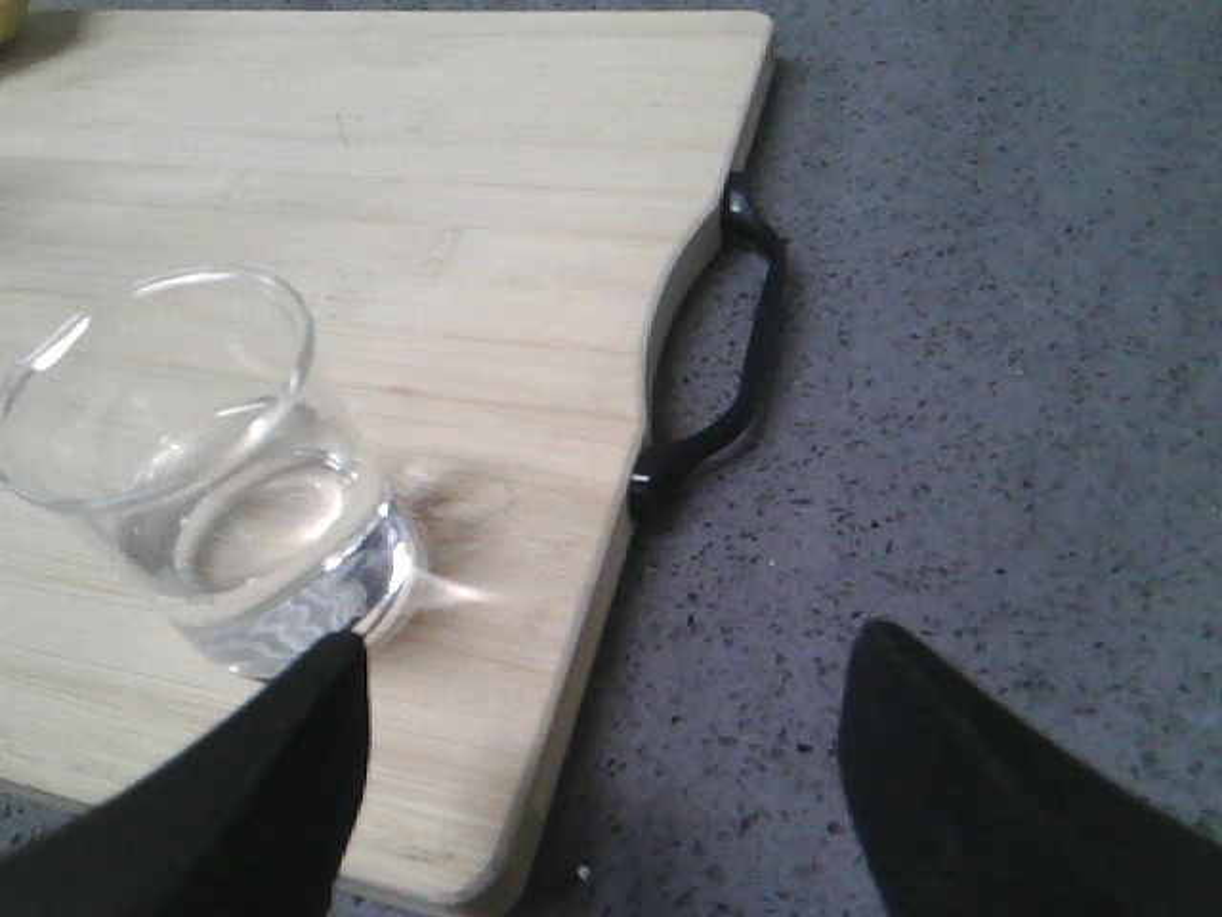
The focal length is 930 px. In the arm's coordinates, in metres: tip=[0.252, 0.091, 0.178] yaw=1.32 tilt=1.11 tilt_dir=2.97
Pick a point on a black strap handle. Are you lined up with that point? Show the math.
Black strap handle: at (663, 463)
Going straight down, the gripper lands at: (683, 861)
Gap right in the image ~ 0.004 m
Gap up in the image ~ 0.074 m
Image right, in the arm's axes = (cos(yaw), sin(yaw)) = (cos(1.32), sin(1.32)) = (0.248, 0.969)
Image up, in the arm's axes = (-sin(yaw), cos(yaw)) = (-0.969, 0.248)
Move = gap right * image right + gap up * image up = 0.004 * (0.248, 0.969) + 0.074 * (-0.969, 0.248) = (-0.071, 0.022) m
New position = tip + move = (0.252, 0.091) + (-0.071, 0.022) = (0.181, 0.113) m
Distance to move = sqrt((-0.071)**2 + 0.022**2) = 0.074 m
Lined up (within 0.02 m)? 0.074 >= 0.02, so no
